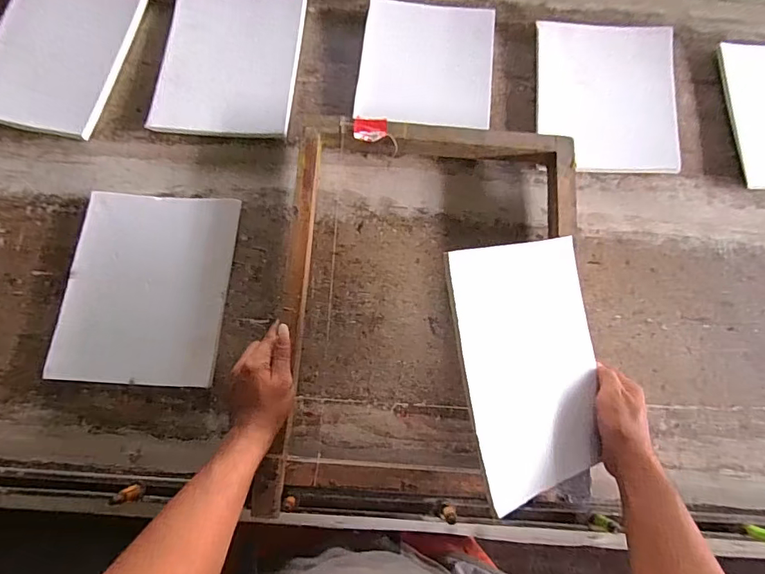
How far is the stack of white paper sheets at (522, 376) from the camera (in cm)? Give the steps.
Opposite edges: (525, 243), (570, 498)
Physical size ~ 29.0 cm
Size in the image = sqrt((570 - 525)**2 + (498 - 243)**2) = 259 px
Focal length ~ 460 px
Distance = focal length * physical size / size in the image = 460 * 29.0 / 259 = 51.5 cm
